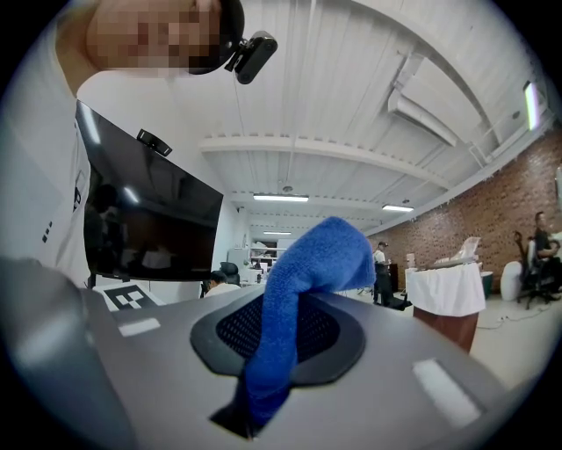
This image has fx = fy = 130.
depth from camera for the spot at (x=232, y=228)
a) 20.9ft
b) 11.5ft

b

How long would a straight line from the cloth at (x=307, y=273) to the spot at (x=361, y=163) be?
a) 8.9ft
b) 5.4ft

a

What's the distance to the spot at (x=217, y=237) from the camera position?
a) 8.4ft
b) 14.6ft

a

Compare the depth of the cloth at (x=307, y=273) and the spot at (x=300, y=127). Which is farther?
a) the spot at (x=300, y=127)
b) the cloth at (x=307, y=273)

a

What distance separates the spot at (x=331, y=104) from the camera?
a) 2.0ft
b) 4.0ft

b

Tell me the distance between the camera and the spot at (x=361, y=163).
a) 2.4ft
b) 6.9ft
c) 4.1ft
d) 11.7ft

b

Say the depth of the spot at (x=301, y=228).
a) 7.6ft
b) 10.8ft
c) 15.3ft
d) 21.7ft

c

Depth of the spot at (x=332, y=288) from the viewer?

0.3ft

